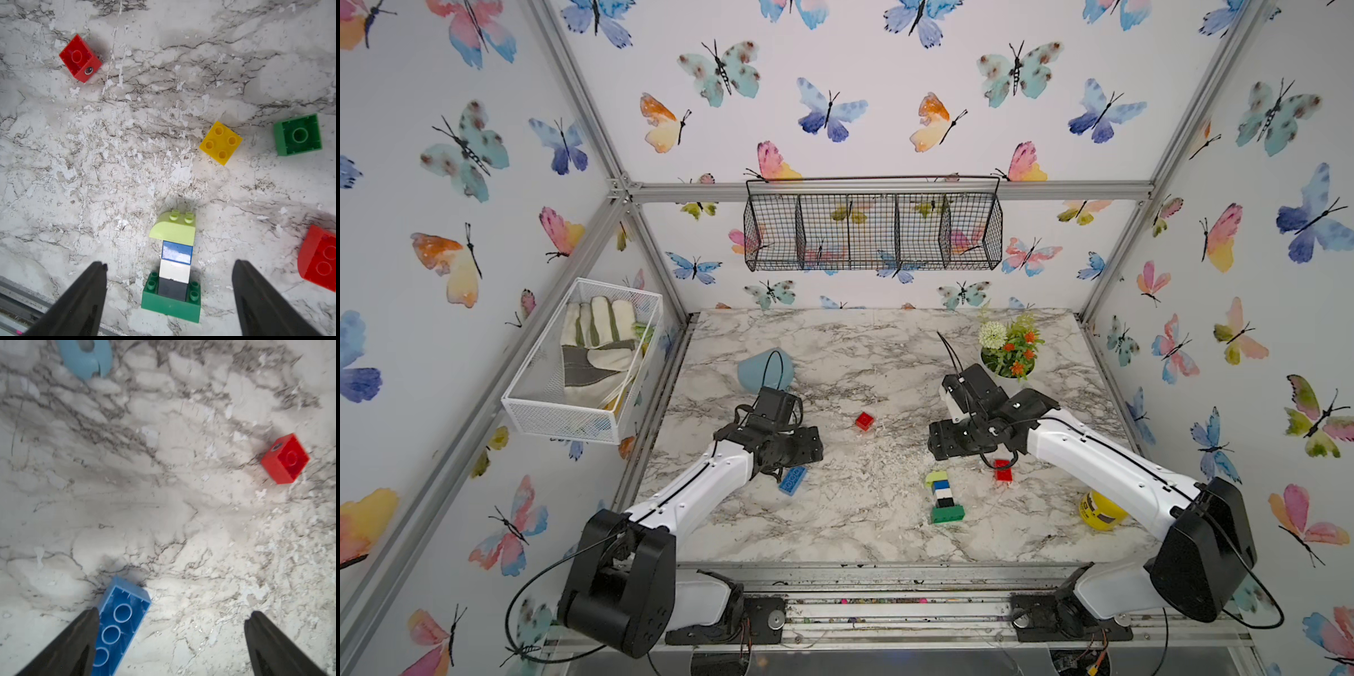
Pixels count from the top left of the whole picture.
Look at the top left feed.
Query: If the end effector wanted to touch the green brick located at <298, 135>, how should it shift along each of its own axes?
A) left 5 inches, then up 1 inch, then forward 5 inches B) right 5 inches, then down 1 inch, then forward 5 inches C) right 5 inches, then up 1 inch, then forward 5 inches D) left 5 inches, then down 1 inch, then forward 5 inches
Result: C
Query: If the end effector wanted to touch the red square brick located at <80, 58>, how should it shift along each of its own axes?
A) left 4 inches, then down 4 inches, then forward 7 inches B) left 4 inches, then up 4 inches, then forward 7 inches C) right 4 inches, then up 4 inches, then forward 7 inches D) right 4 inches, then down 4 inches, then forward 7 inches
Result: B
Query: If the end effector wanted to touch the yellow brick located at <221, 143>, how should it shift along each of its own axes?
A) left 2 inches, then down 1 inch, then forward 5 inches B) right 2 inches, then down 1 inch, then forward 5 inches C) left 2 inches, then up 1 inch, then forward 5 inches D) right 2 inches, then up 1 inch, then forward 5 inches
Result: D
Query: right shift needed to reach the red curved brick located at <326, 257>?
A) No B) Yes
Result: B
